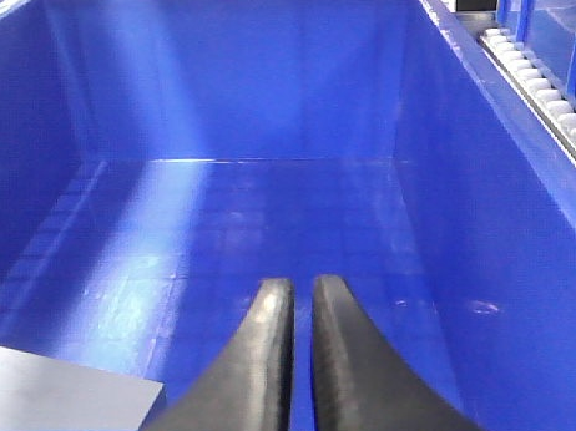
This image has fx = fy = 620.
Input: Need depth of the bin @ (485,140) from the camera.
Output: 31.6 centimeters
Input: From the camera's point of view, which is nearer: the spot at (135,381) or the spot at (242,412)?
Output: the spot at (242,412)
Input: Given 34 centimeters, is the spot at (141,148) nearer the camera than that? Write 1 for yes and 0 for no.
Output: 0
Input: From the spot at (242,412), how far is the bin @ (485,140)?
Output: 27.1 centimeters
